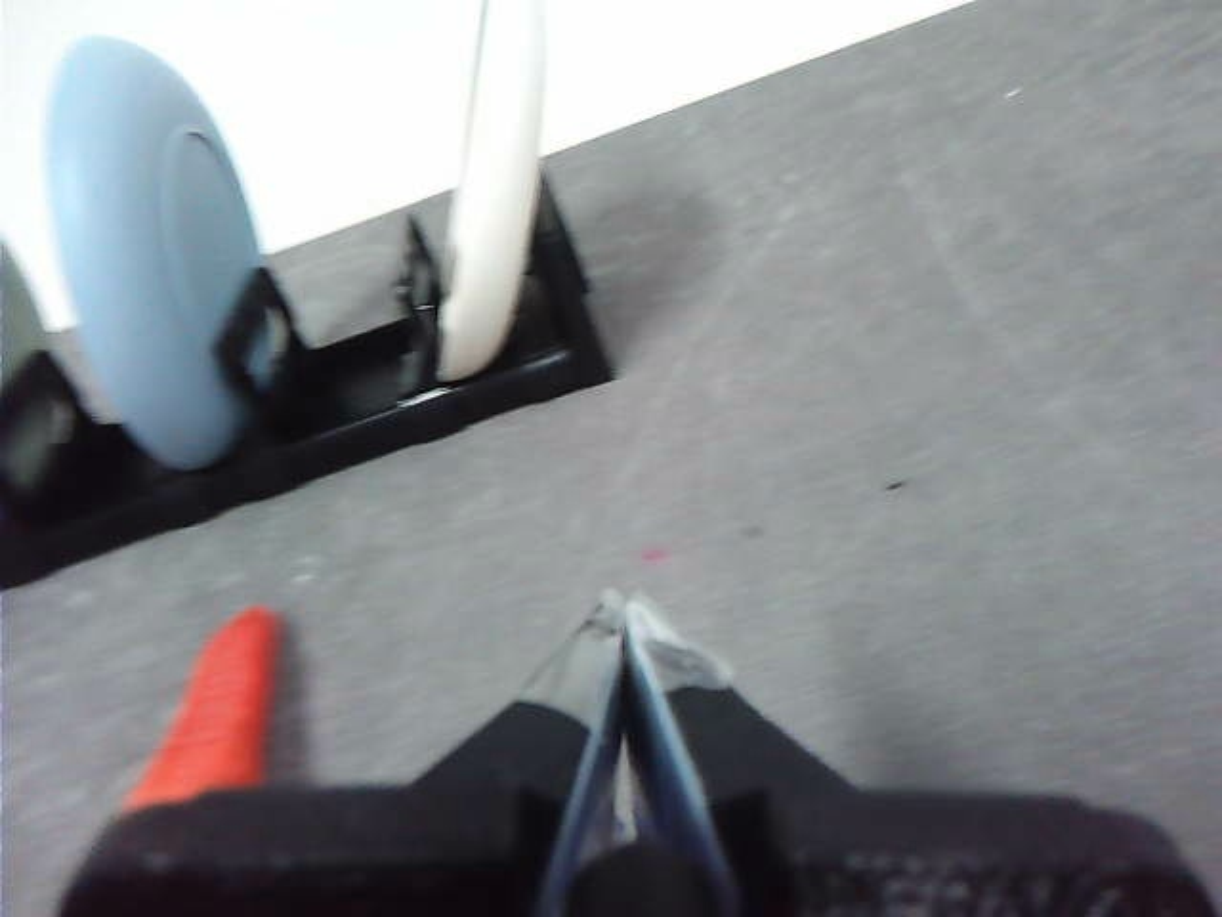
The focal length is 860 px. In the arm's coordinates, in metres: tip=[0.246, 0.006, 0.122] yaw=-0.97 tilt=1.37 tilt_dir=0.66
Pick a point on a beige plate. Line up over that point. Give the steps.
Beige plate: pixel (493, 182)
Going straight down, the gripper lands: below the picture
Gap right in the picture ≈ -0.051 m
Gap up in the picture ≈ 0.246 m
Picture right, in the arm's axes = (cos(yaw), sin(yaw)) = (cos(-0.97), sin(-0.97)) = (0.565, -0.825)
Picture up, in the arm's axes = (-sin(yaw), cos(yaw)) = (0.825, 0.565)
Move = gap right × picture right + gap up × picture up = -0.051 × (0.565, -0.825) + 0.246 × (0.825, 0.565) = (0.174, 0.181) m
Target = tip + move = (0.246, 0.006) + (0.174, 0.181) = (0.420, 0.187) m
Distance to move = √(0.174² + 0.181²) = 0.251 m
Lined up before moving (within 0.02 m)? 0.251 ≥ 0.02, so no
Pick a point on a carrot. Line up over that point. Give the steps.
Carrot: pixel (216, 713)
Going straight down, the gripper lands: below the picture
Gap right in the picture ≈ -0.174 m
Gap up in the picture ≈ 0.101 m
Picture right, in the arm's axes = (cos(yaw), sin(yaw)) = (cos(-0.97), sin(-0.97)) = (0.565, -0.825)
Picture up, in the arm's axes = (-sin(yaw), cos(yaw)) = (0.825, 0.565)
Move = gap right × picture right + gap up × picture up = -0.174 × (0.565, -0.825) + 0.101 × (0.825, 0.565) = (-0.015, 0.201) m
Target = tip + move = (0.246, 0.006) + (-0.015, 0.201) = (0.231, 0.207) m
Distance to move = √((-0.015)² + 0.201²) = 0.202 m
Lined up before moving (within 0.02 m)? 0.202 ≥ 0.02, so no
